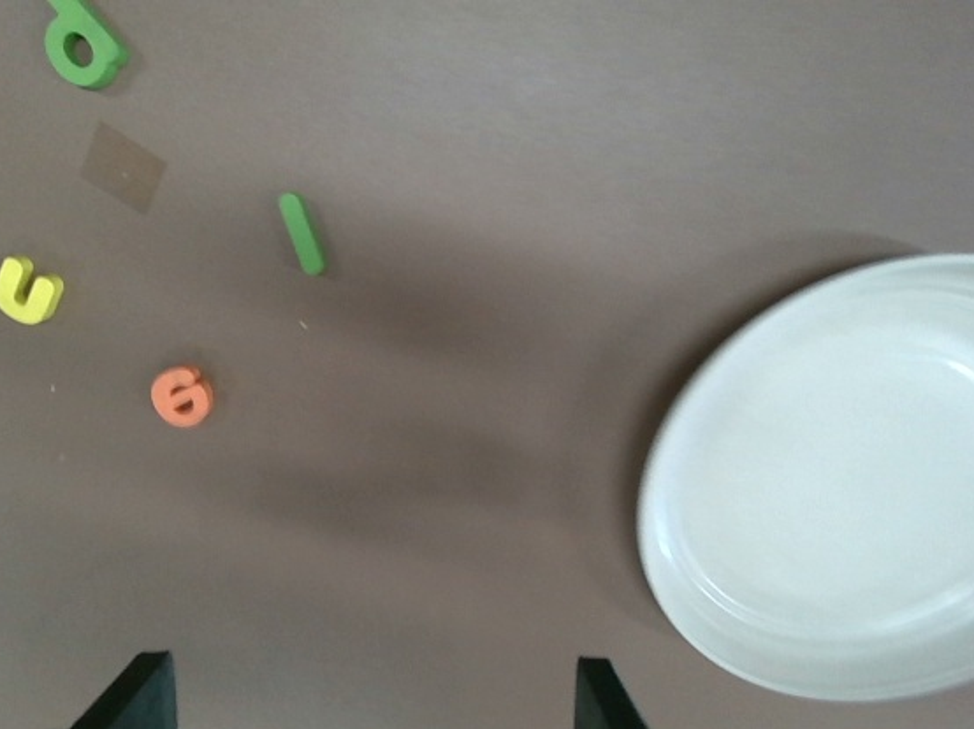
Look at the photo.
**Align with the plate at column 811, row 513: left or right?**
right

**Advance the TCP 20cm along its approach direction: would it remain short of the plate?**
no

**In the wrist cam, what up/down offset separates the end effector's pointing axis from the plate?**
up 0.5cm

